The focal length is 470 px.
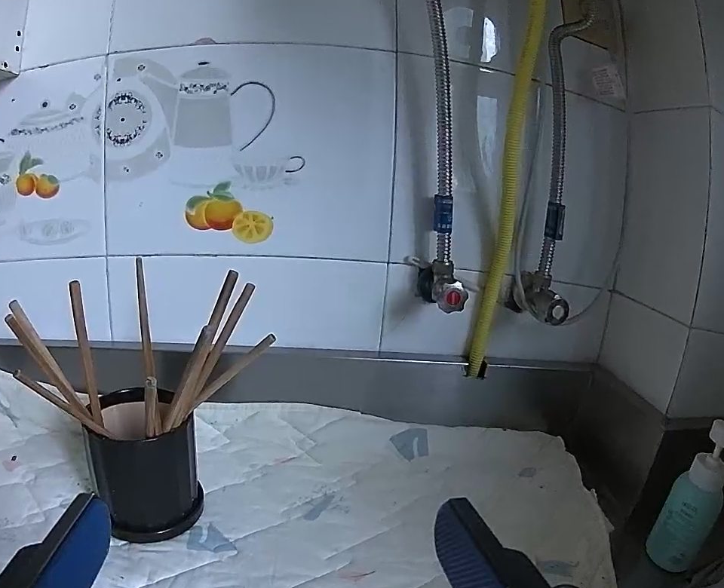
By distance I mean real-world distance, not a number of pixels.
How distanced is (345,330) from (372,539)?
0.25m

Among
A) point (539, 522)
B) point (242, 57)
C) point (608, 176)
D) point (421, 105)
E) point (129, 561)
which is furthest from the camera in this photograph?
point (608, 176)

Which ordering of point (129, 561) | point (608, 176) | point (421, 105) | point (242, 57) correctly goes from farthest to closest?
point (608, 176) > point (421, 105) > point (242, 57) > point (129, 561)

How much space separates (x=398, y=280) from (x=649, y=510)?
421 mm

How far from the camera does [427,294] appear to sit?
0.55 metres

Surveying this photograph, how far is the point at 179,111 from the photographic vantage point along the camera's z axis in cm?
46.7

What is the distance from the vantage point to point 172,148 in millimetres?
476

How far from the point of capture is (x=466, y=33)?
49.3cm

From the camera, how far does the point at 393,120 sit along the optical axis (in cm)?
50.7

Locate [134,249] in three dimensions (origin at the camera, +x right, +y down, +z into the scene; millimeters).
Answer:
(-261, -59, 494)

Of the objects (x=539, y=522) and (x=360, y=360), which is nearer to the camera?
(x=539, y=522)

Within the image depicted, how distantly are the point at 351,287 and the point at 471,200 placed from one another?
0.591ft

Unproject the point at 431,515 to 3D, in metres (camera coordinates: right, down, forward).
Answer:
(0.078, 0.219, 0.429)

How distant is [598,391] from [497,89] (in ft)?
1.34

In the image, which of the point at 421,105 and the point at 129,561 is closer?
the point at 129,561

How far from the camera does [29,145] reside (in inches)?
17.31

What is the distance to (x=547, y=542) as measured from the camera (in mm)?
389

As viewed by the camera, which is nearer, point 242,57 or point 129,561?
point 129,561

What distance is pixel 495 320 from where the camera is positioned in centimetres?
57.4

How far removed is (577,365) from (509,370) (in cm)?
12.0

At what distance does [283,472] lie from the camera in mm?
476

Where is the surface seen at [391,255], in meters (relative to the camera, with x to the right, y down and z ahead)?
(0.035, -0.046, 0.541)

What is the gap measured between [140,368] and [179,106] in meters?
0.31
